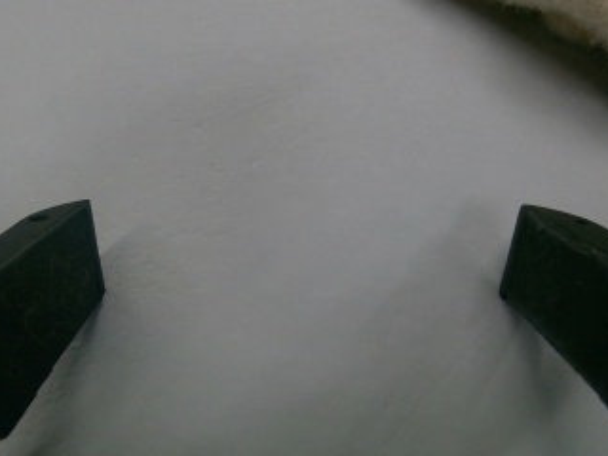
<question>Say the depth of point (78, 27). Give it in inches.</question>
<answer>The camera is 4.9 inches from point (78, 27).</answer>
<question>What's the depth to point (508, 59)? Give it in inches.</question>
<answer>That's 5.2 inches.</answer>
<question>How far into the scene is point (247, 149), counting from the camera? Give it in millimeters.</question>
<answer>Somewhere near 113 millimeters.</answer>
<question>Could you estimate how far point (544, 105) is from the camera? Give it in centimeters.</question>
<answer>I'd say 12.7 centimeters.</answer>
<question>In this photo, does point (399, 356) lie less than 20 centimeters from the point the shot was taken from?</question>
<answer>yep</answer>
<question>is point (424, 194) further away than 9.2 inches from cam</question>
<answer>nope</answer>
